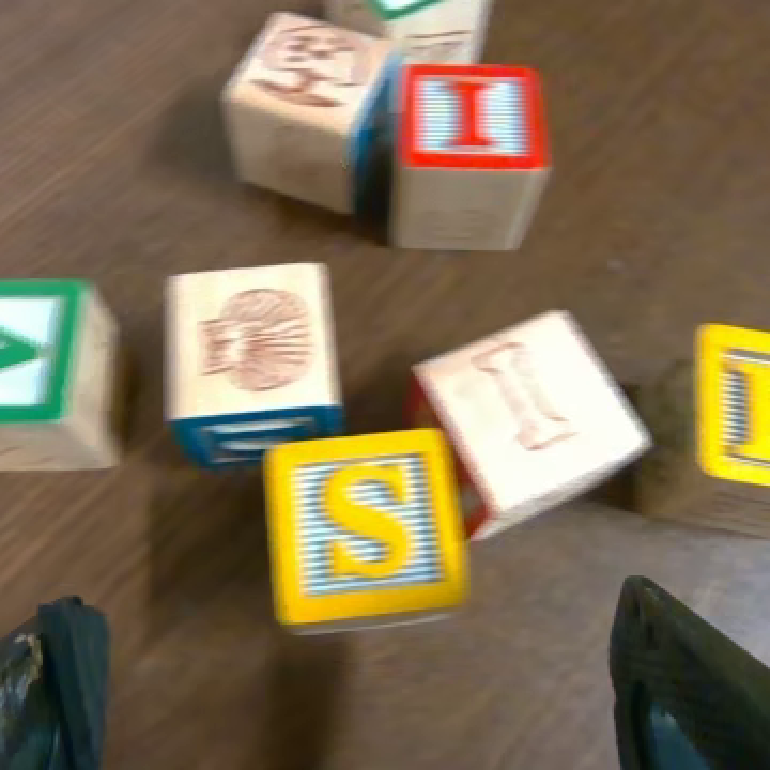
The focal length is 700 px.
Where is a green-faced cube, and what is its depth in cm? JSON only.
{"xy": [13, 388], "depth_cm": 12.7}
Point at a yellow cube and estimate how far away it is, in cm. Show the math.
Position in the image: (364, 516)
Edges: (270, 541), (460, 521)
Size in pixels = sqrt((460 - 270)**2 + (541 - 521)**2) = 191 px
Physical size ~ 3.1 cm
Depth = focal length * physical size / size in pixels = 700 * 3.1 / 191 = 11.4 cm
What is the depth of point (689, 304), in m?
0.17
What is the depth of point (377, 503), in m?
0.12
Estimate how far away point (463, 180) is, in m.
0.15
